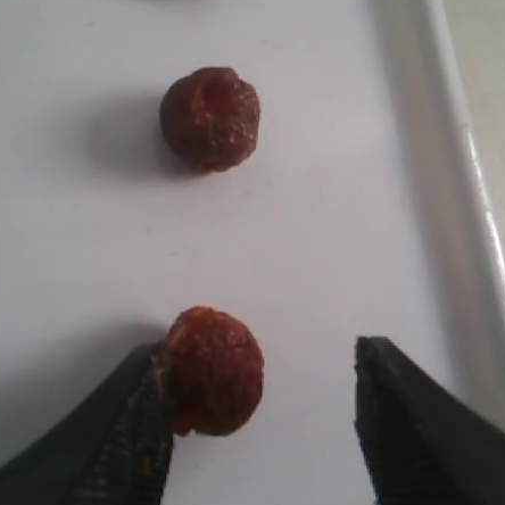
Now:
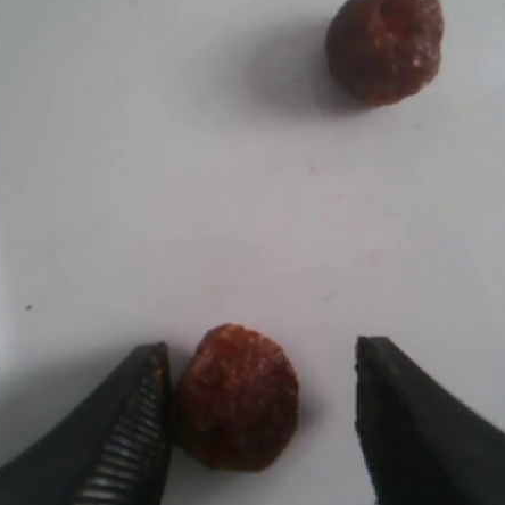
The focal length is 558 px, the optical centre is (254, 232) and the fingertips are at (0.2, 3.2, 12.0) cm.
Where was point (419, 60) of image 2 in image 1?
[234, 138]
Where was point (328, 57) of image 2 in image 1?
[162, 129]
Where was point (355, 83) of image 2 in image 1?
[185, 154]
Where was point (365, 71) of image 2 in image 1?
[190, 144]
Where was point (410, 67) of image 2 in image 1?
[227, 144]
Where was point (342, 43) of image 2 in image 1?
[172, 119]
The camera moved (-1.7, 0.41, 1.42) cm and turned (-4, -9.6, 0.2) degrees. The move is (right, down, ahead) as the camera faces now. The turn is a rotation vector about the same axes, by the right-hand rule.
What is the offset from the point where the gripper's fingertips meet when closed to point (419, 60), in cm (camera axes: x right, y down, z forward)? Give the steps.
Match in image 1: (234, 138)
Lens distortion: small
Corrected for the turn = (234, 138) rotated by (4, 9.6, -0.2) degrees = (328, 96)
Parallax in x = 328 - 419 = -91 px
Pixels from centre = 328 - 254 = 74 px
Depth = (focal length * move right - pixels from centre * move ahead) / parallax = (558 * (-1.7) - 74 * 1.42) / (-91) = (-948.6 - 105.08) / (-91) = -1053.68 / (-91) = 11.6 cm
Right of the camera = (x - centre x) * depth / focal length = (419 - 254) * 11.6 / 558 = 3.4 cm
Down from the camera = (y - centre y) * depth / focal length = (60 - 232) * 11.6 / 558 = -3.6 cm
Offset = (right, down, depth) - fingertips = (3.4, -3.6, 11.6) - (0.2, 3.2, 12.0) = (3.2, -6.8, -0.4) cm
Between the fingers? no
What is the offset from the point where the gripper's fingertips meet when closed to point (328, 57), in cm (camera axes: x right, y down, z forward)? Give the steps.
Match in image 1: (162, 129)
Lens distortion: small
Corrected for the turn = (162, 129) rotated by (4, 9.6, -0.2) degrees = (255, 90)
Parallax in x = 255 - 328 = -73 px
Pixels from centre = 255 - 254 = 1 px
Depth = (focal length * move right - pixels from centre * move ahead) / parallax = (558 * (-1.7) - 1 * 1.42) / (-73) = (-948.6 - 1.42) / (-73) = -950.02 / (-73) = 13.0 cm
Right of the camera = (x - centre x) * depth / focal length = (328 - 254) * 13.0 / 558 = 1.7 cm
Down from the camera = (y - centre y) * depth / focal length = (57 - 232) * 13.0 / 558 = -4.1 cm
Offset = (right, down, depth) - fingertips = (1.7, -4.1, 13.0) - (0.2, 3.2, 12.0) = (1.5, -7.3, 1.0) cm
Between the fingers? no
